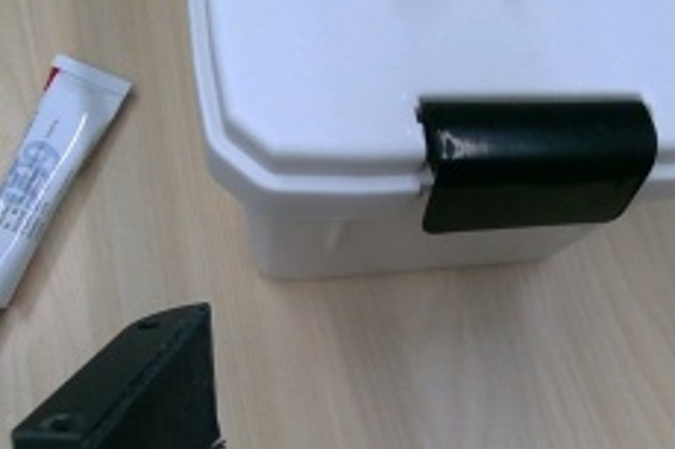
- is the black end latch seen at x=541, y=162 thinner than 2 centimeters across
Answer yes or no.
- No.
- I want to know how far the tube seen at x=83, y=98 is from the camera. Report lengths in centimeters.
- ~28.8 centimeters.
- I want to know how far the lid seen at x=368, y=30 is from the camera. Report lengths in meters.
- ~0.171 meters.
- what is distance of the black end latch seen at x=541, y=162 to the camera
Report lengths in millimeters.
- ~175 millimeters.
